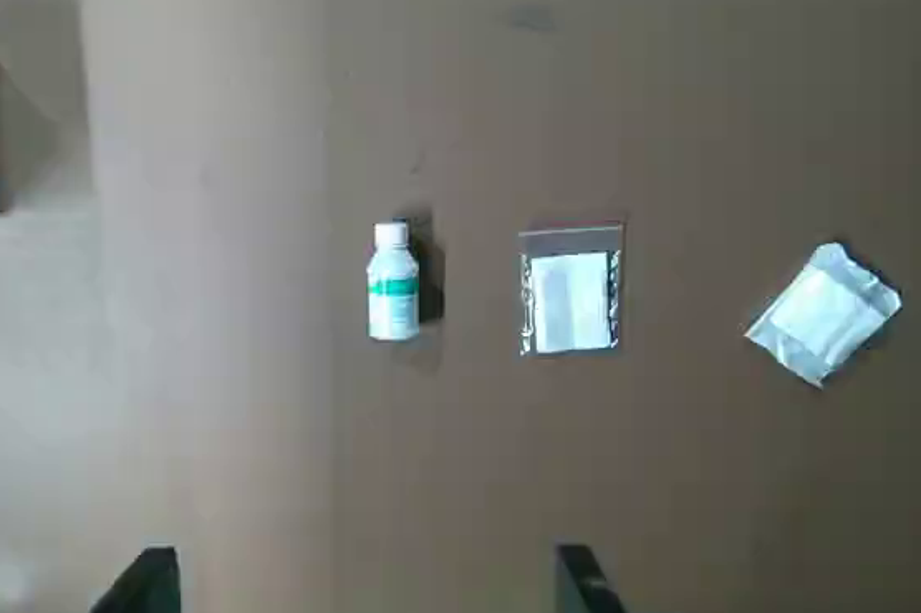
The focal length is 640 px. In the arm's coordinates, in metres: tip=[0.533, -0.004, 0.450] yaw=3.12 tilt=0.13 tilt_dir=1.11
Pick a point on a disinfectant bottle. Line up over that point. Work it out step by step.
Disinfectant bottle: at (393, 269)
Where the gripper would land: (427, 271)
Gap right in the image ≈ -0.027 m
Gap up in the image ≈ 0.008 m
Image right, in the arm's axes = (cos(yaw), sin(yaw)) = (cos(3.12), sin(3.12)) = (-1.000, 0.022)
Image up, in the arm's axes = (-sin(yaw), cos(yaw)) = (-0.022, -1.000)
Move = gap right * image right + gap up * image up = -0.027 * (-1.000, 0.022) + 0.008 * (-0.022, -1.000) = (0.027, -0.009) m
New position = tip + move = (0.533, -0.004) + (0.027, -0.009) = (0.560, -0.013) m
Length of the move = sqrt(0.027^2 + (-0.009)^2) = 0.028 m
Already lined up (within 0.02 m)? 0.028 >= 0.02, so no
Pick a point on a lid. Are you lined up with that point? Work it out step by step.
Lid: at (393, 232)
Where the gripper would land: (427, 271)
Gap right in the image ≈ -0.028 m
Gap up in the image ≈ 0.038 m
Image right, in the arm's axes = (cos(yaw), sin(yaw)) = (cos(3.12), sin(3.12)) = (-1.000, 0.022)
Image up, in the arm's axes = (-sin(yaw), cos(yaw)) = (-0.022, -1.000)
Move = gap right * image right + gap up * image up = -0.028 * (-1.000, 0.022) + 0.038 * (-0.022, -1.000) = (0.027, -0.039) m
New position = tip + move = (0.533, -0.004) + (0.027, -0.039) = (0.560, -0.043) m
Length of the move = sqrt(0.027^2 + (-0.039)^2) = 0.047 m
Lined up (within 0.02 m)? 0.047 >= 0.02, so no
